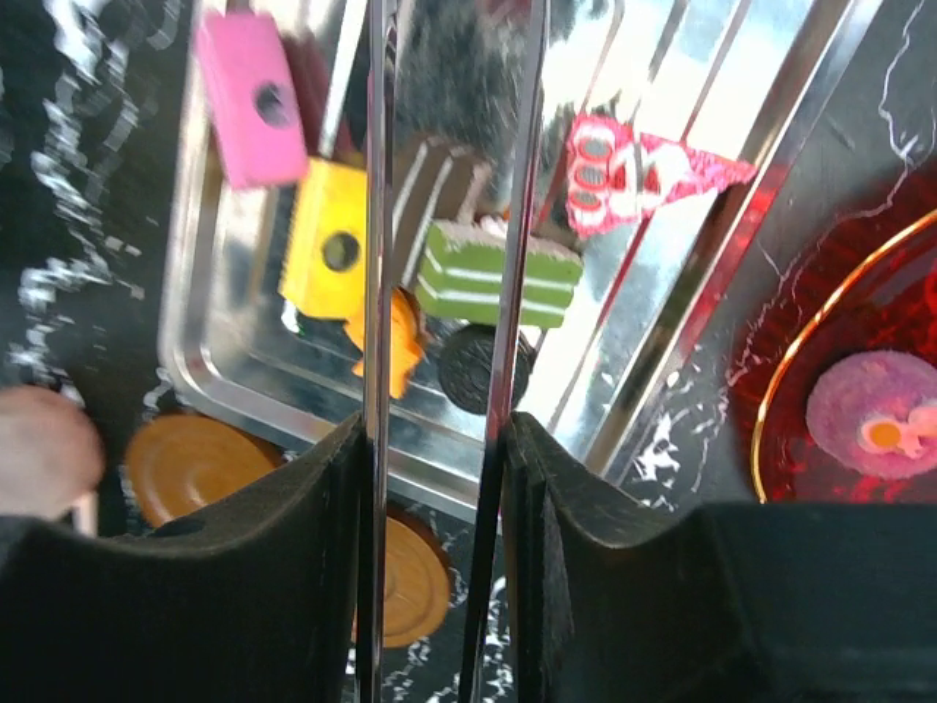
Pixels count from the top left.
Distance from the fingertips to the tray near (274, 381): 203 mm.
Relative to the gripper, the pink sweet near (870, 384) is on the right.
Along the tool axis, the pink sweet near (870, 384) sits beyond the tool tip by 57 mm.
